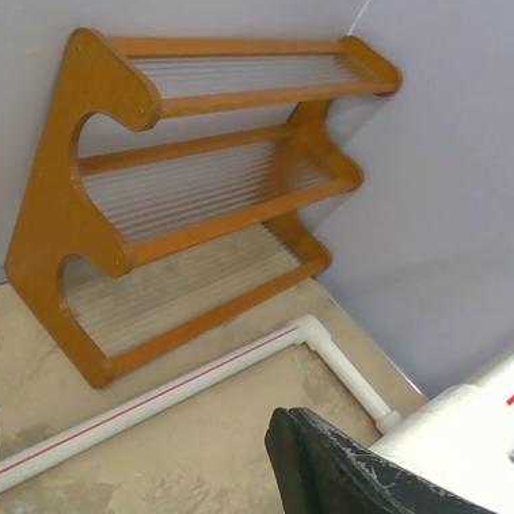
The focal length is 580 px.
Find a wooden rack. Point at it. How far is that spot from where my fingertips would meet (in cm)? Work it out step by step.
Where the fingertips would meet: at (144, 423), depth ≈ 14.8 cm
Wooden rack: at (125, 209), depth ≈ 69.4 cm
Forward = object depth - fingertip depth = 69.4 - 14.8 = 54.6 cm
Right of the fingertips ≈ -5.2 cm
Down from the fingertips ≈ -16.2 cm
Total distance = √(forward² + right² + down²) = √(54.6² + (-5.2)² + (-16.2)²) = 57.2 cm
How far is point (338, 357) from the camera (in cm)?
77.3
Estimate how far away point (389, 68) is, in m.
0.772
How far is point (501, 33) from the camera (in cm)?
68.3
